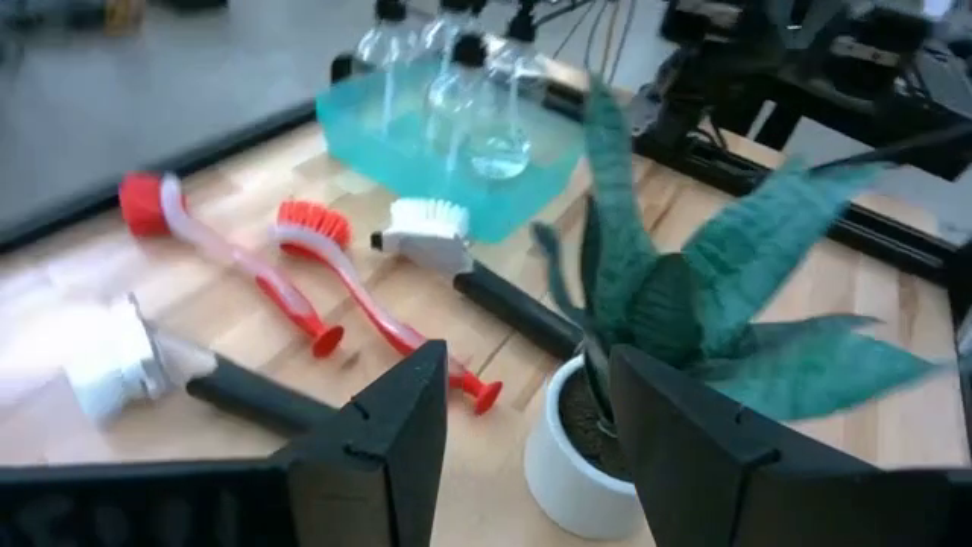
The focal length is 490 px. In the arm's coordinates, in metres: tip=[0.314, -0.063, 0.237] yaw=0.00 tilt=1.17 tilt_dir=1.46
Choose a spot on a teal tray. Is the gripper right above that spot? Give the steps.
Teal tray: at (386, 151)
Where the gripper would land: below the image
Gap right in the image ≈ -0.072 m
Gap up in the image ≈ 0.393 m
Image right, in the arm's axes = (cos(yaw), sin(yaw)) = (cos(0.00), sin(0.00)) = (1.000, 0.000)
Image up, in the arm's axes = (-sin(yaw), cos(yaw)) = (0.000, 1.000)
Move = gap right · image right + gap up · image up = -0.072 · (1.000, 0.000) + 0.393 · (0.000, 1.000) = (-0.072, 0.393) m
Goal = tip + move = (0.314, -0.063) + (-0.072, 0.393) = (0.242, 0.330) m
Distance to move = √((-0.072)² + 0.393²) = 0.400 m
Lined up (within 0.02 m)? 0.400 ≥ 0.02, so no
